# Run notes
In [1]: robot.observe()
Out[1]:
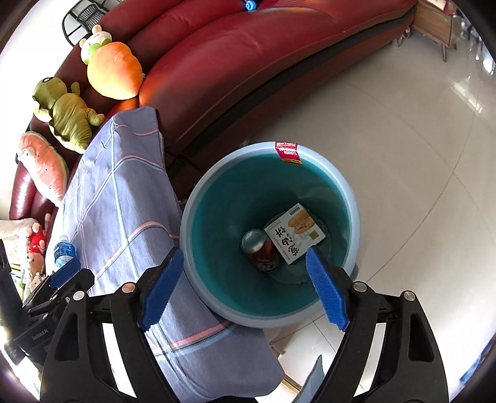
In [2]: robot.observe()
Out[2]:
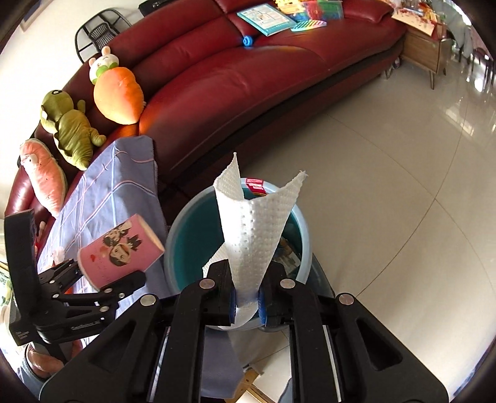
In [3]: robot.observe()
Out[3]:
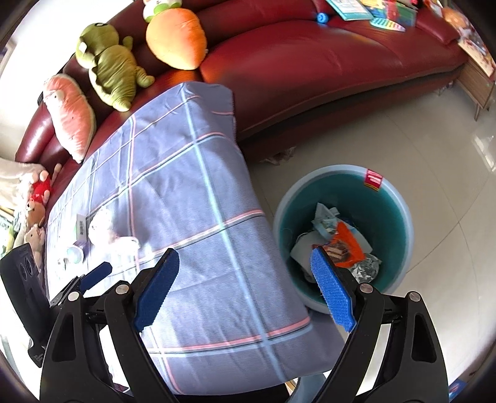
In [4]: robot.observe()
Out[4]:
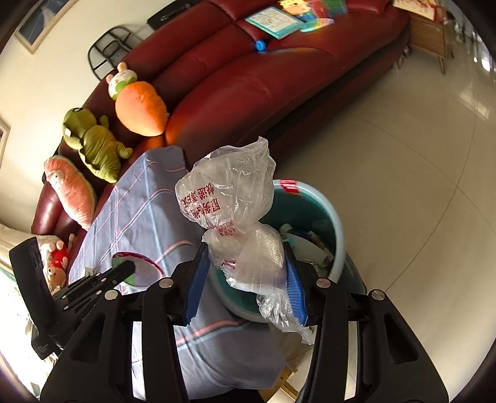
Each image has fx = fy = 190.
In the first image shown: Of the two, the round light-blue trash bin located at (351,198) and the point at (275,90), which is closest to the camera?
the round light-blue trash bin located at (351,198)
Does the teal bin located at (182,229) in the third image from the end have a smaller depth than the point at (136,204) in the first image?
no
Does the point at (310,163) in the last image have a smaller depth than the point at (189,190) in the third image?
no
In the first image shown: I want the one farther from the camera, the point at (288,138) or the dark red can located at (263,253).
the point at (288,138)
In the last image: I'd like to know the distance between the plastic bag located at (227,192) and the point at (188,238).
~23.2 centimeters
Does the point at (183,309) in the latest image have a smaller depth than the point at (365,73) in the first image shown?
yes
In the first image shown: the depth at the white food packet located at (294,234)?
~37.5 centimeters
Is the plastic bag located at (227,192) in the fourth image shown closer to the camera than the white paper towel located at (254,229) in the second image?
no
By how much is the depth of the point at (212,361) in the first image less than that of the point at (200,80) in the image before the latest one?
44.2 centimeters
